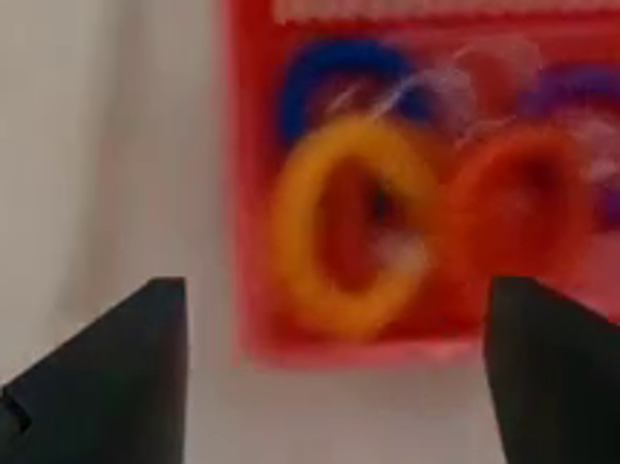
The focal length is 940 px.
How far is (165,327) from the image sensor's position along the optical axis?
0.090 m

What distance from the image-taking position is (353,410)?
0.242 meters

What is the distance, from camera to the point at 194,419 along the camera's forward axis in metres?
0.238

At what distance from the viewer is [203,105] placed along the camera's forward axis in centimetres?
25.9

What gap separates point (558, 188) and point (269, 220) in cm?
7.9

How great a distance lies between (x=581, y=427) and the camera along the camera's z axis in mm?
85

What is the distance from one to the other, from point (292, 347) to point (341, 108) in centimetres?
8.4

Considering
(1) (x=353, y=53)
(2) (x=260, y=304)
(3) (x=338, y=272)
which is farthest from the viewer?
(1) (x=353, y=53)

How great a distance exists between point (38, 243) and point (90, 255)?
0.047ft

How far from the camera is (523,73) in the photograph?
0.871ft

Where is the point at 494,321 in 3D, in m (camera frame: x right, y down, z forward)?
(0.020, 0.010, 0.105)

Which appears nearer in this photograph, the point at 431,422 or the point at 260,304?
the point at 260,304

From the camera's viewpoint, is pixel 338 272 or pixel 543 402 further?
pixel 338 272

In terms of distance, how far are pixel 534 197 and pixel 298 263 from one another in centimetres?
7.1

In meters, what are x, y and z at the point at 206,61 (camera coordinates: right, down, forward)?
(-0.030, -0.049, 0.263)

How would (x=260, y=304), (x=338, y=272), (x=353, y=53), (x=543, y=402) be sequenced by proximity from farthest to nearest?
(x=353, y=53) > (x=338, y=272) > (x=260, y=304) > (x=543, y=402)

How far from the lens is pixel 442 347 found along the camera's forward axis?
204mm

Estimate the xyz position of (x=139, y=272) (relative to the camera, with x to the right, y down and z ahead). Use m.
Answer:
(-0.045, 0.010, 0.246)

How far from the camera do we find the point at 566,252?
23.9 centimetres

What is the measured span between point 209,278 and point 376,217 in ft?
0.155

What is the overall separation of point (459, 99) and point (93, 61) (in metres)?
0.103

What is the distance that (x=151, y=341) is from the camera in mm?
86
